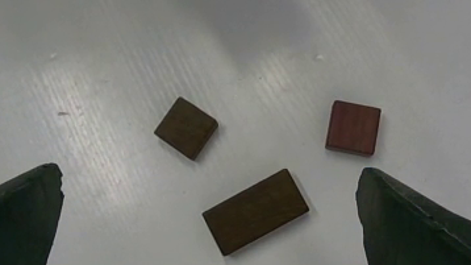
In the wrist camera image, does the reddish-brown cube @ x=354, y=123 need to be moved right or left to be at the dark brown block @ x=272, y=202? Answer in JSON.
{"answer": "left"}
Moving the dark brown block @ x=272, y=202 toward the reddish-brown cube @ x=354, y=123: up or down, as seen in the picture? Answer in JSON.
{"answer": "up"}
